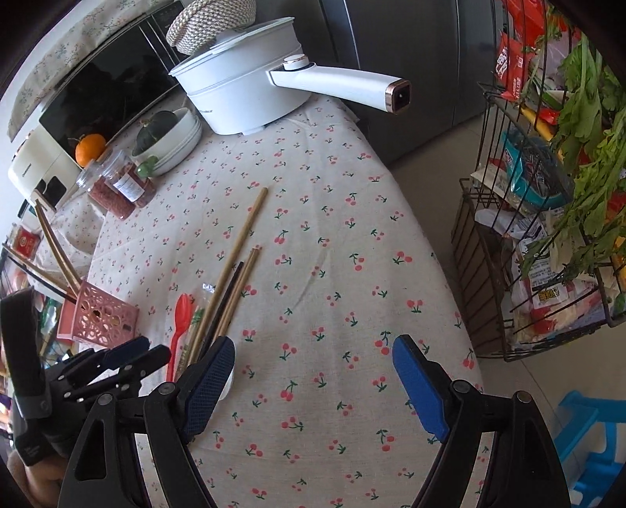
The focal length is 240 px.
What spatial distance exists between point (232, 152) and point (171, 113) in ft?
0.624

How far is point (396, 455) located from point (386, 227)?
0.658ft

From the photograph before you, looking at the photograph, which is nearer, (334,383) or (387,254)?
(334,383)

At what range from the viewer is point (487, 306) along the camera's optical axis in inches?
11.45

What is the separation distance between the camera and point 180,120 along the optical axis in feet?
1.076

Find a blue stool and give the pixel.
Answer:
(610, 411)

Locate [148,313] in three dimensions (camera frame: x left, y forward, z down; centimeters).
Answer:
(21.8, 26.0, 5.1)

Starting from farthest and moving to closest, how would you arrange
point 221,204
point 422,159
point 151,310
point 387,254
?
1. point 422,159
2. point 221,204
3. point 151,310
4. point 387,254

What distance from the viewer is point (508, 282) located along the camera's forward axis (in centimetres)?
24.1

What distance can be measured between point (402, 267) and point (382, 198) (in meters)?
0.083

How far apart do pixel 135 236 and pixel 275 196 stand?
27.8cm

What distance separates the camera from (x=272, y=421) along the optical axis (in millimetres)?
174

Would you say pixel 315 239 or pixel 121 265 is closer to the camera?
pixel 315 239

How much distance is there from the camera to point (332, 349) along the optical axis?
19.0 centimetres

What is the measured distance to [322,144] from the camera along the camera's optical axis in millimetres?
303

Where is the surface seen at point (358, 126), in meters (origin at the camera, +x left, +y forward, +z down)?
(-0.100, 0.465, -0.336)

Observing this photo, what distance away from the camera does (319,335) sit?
198 mm

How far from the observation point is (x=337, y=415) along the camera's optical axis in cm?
16.3
